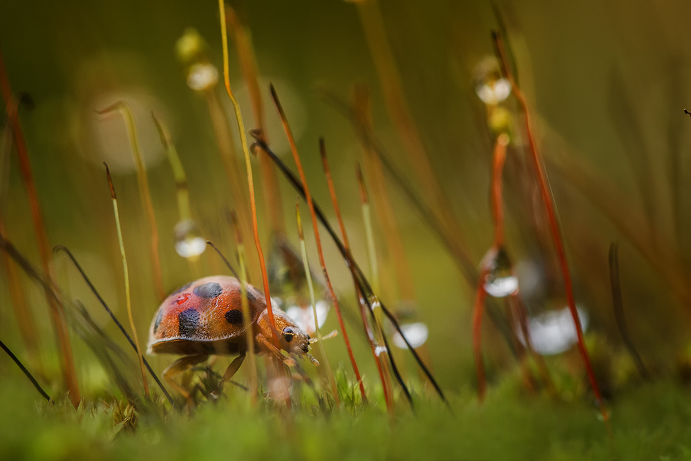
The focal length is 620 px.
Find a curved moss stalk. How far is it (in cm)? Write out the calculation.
Pixel: (553, 222)
Endpoints: (495, 32), (605, 419)
Size in pixels = √((605 − 495)² + (419 − 32)²) = 402 px
Actual size ≈ 1.9 cm
Depth = focal length × actual size / size in pixels = 620 × 1.9 / 402 = 2.9 cm
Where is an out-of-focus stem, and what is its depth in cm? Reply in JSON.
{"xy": [126, 280], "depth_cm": 2.5}
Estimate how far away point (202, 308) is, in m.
0.026
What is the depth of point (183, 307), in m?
0.026
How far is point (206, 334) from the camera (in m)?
0.026
